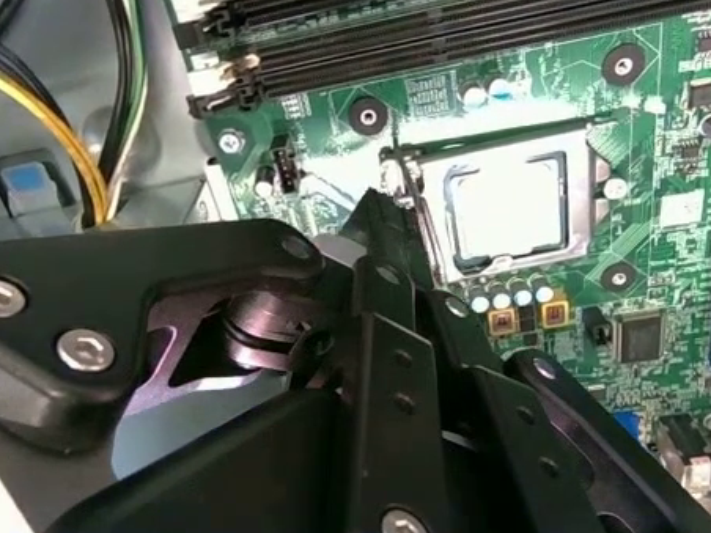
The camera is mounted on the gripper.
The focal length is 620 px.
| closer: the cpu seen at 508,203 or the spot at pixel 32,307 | the spot at pixel 32,307 |
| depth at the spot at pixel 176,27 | 6.3 inches |
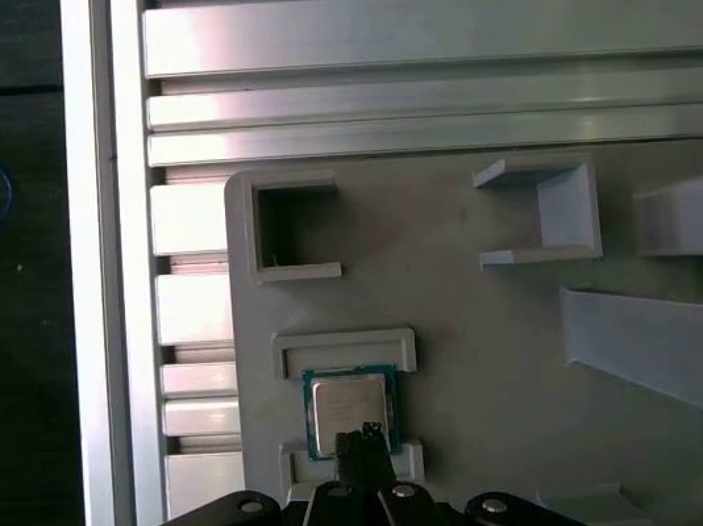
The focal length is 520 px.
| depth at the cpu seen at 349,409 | 8.3 inches |
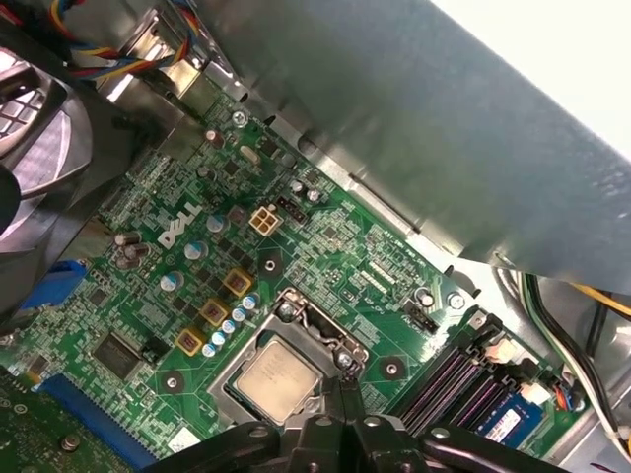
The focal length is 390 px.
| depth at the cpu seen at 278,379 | 7.1 inches |
